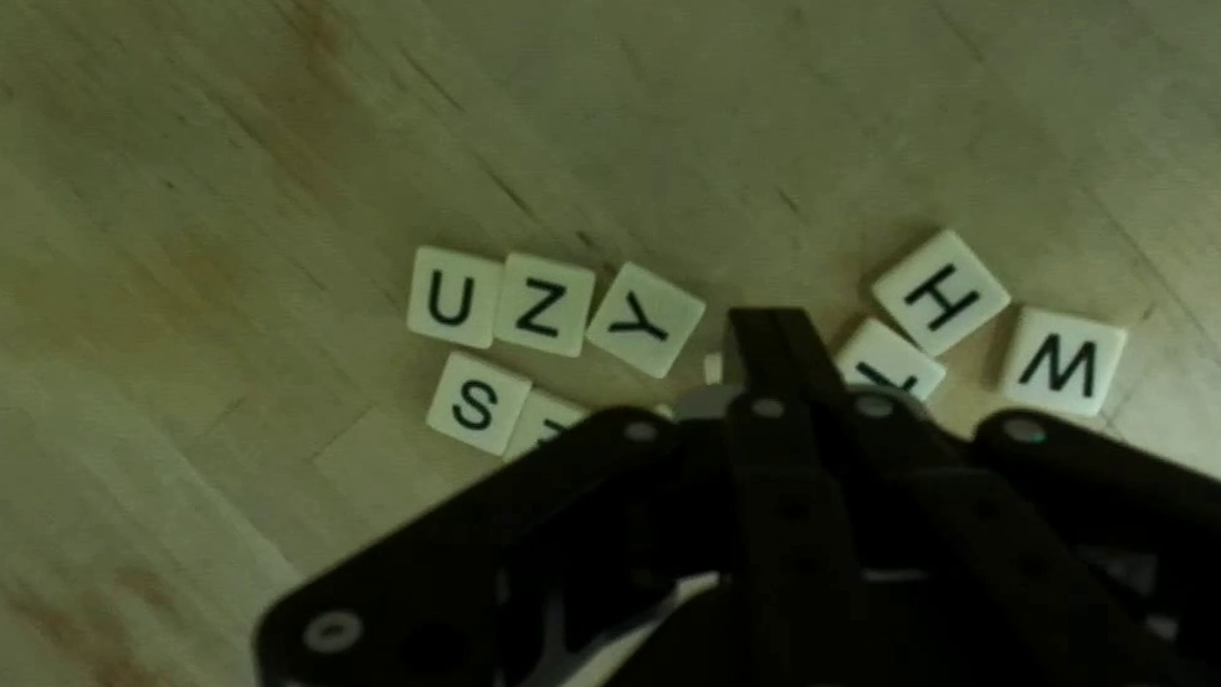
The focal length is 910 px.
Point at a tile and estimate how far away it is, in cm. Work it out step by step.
Position in the image: (942, 292)
Endpoints: (901, 325), (981, 262)
Size in pixels = √((981 - 901)² + (325 - 262)²) = 102 px
True size ≈ 1.9 cm
Distance from the camera = focal length · true size / size in pixels = 910 · 1.9 / 102 = 17.0 cm
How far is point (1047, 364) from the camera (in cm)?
17.4
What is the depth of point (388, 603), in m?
0.089
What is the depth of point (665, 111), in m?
0.177
